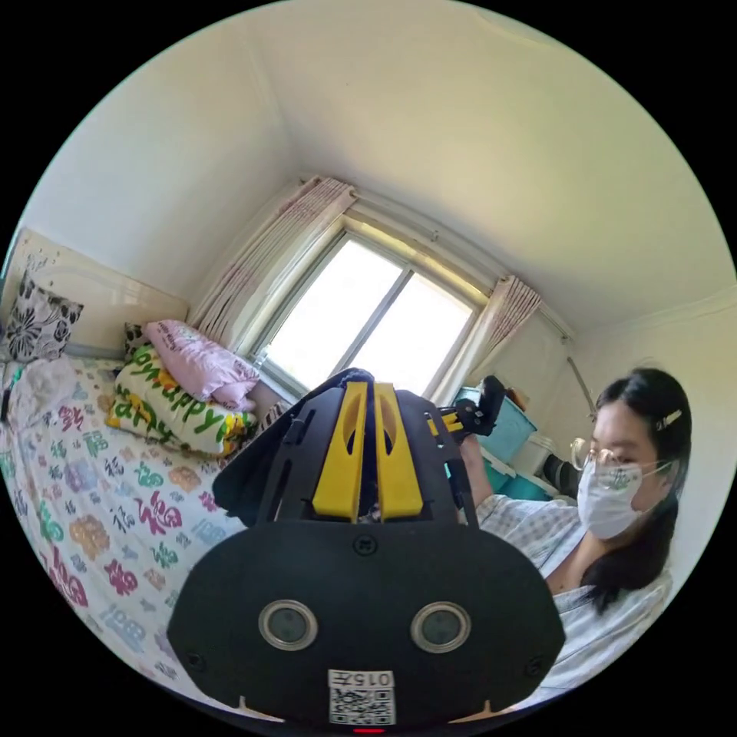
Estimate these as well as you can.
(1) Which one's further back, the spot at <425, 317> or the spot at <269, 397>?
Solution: spot at <425, 317>
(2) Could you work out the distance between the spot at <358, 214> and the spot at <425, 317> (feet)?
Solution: 4
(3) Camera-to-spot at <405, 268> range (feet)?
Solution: 5
